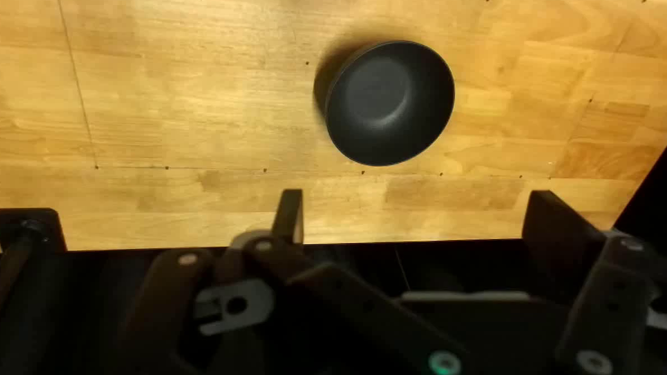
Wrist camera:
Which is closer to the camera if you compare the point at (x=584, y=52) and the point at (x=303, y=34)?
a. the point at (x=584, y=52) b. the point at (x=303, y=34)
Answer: b. the point at (x=303, y=34)
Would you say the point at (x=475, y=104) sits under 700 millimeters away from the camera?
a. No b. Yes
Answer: b. Yes
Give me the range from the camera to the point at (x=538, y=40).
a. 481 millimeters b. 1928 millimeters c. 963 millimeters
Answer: a. 481 millimeters
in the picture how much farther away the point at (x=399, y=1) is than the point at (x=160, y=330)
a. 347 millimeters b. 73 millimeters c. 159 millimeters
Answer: a. 347 millimeters
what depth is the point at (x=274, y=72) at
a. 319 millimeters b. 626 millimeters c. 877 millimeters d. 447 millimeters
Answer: d. 447 millimeters
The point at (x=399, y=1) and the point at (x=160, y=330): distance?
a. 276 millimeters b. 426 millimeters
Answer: b. 426 millimeters
